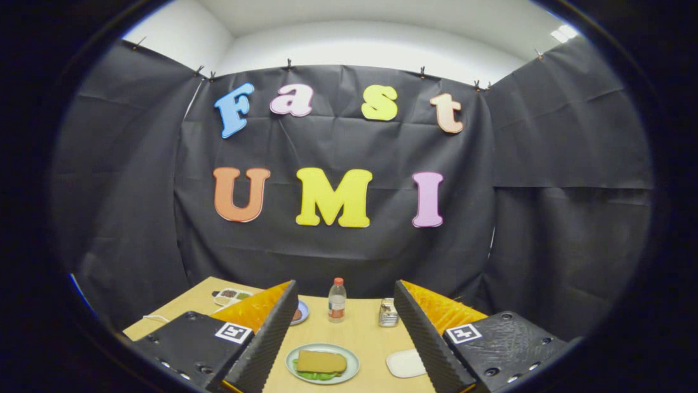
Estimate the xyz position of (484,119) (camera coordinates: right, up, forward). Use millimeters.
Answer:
(797, 520, 919)

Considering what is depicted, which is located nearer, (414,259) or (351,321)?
(351,321)

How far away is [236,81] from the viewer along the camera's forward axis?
0.907 meters

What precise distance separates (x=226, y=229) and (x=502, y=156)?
1.520 meters

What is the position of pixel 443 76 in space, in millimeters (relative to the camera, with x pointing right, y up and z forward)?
(599, 876, 960)

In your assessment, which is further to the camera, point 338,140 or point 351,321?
point 338,140

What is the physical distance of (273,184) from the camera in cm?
93.8

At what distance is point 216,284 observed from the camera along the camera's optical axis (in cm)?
76.1

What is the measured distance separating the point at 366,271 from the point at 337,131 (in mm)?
808

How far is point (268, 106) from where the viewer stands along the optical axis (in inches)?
36.87

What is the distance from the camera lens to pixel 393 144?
0.981 metres

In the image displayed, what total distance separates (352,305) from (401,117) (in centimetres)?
107.5

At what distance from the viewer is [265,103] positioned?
933mm

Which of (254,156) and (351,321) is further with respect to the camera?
(254,156)

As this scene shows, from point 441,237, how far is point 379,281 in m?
0.415

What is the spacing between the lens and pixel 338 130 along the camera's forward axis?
0.963 m

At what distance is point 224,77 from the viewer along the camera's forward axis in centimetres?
90.0
